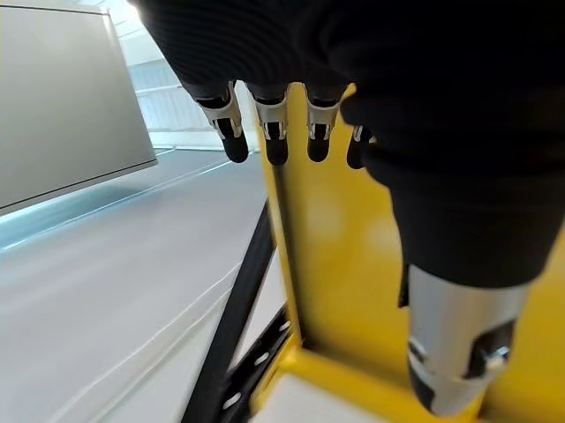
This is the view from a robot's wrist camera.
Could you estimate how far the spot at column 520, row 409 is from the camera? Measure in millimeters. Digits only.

205

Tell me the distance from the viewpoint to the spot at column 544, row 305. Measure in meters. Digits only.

0.169

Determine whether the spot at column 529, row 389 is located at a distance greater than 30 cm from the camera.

No

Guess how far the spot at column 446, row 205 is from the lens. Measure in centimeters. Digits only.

5.2

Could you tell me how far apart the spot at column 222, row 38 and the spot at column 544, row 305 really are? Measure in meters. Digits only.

0.221

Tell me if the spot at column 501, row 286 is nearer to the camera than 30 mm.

No

